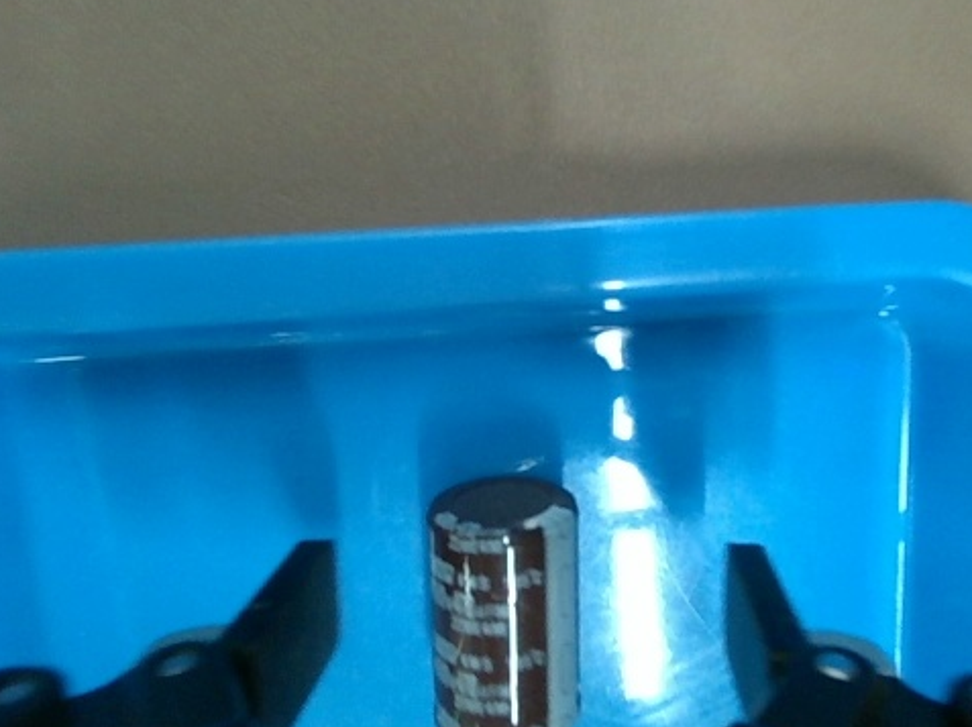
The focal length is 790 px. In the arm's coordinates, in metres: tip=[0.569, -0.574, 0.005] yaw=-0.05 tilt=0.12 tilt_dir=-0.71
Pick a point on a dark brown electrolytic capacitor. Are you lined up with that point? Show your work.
Dark brown electrolytic capacitor: at (502, 613)
Going straight down, the gripper lands at: (529, 600)
Offset right in the image ≈ -0.005 m
Offset up in the image ≈ 0.010 m
Image right, in the arm's axes = (cos(yaw), sin(yaw)) = (cos(-0.05), sin(-0.05)) = (0.999, -0.050)
Image up, in the arm's axes = (-sin(yaw), cos(yaw)) = (0.050, 0.999)
Move = offset right × image right + offset up × image up = -0.005 × (0.999, -0.050) + 0.010 × (0.050, 0.999) = (-0.004, 0.010) m
New position = tip + move = (0.569, -0.574) + (-0.004, 0.010) = (0.565, -0.564) m
Distance to move = √((-0.004)² + 0.010²) = 0.011 m
Lined up (within 0.02 m)? 0.011 < 0.02, so yes
